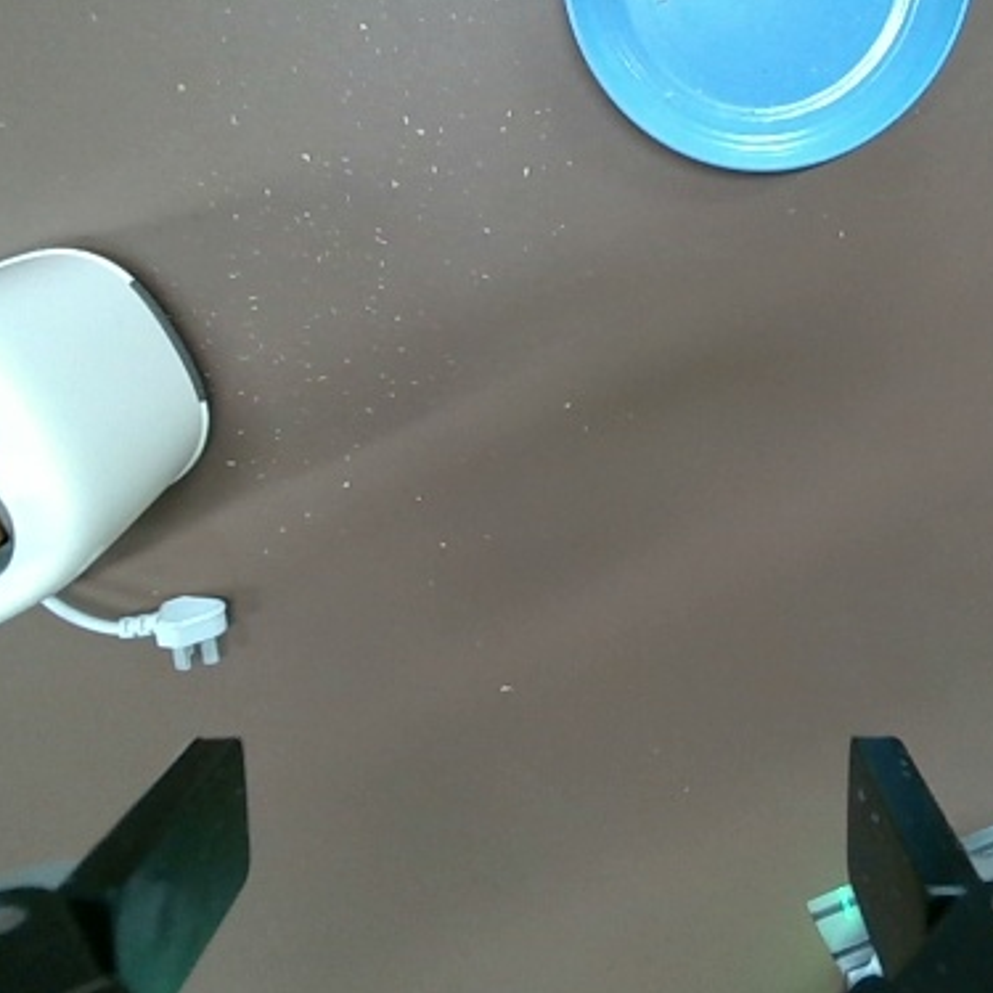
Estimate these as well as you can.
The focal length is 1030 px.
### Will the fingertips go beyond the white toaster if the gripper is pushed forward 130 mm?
No.

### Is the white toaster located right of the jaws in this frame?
No.

